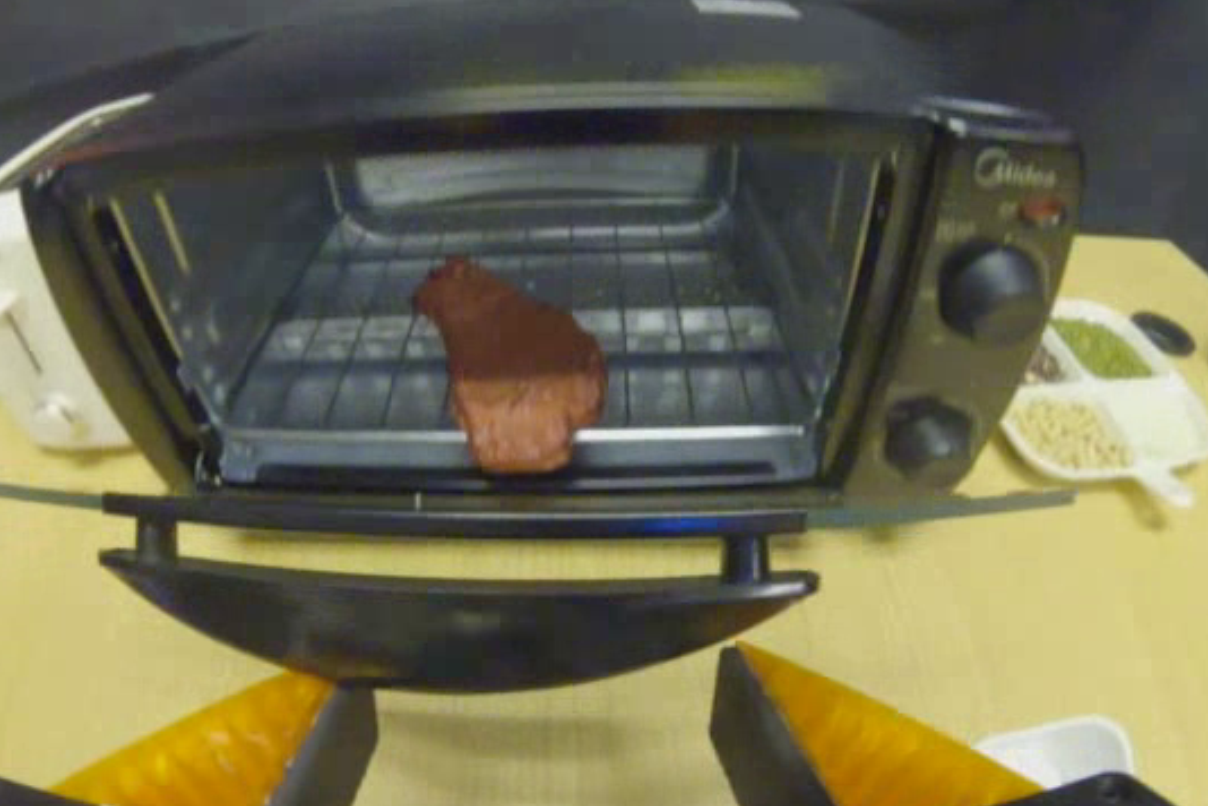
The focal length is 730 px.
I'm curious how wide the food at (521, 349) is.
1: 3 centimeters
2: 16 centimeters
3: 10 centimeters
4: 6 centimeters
4
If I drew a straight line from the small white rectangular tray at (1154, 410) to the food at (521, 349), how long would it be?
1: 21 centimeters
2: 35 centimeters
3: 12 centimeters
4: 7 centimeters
2
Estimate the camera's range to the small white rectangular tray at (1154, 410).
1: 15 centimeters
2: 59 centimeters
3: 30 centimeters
3
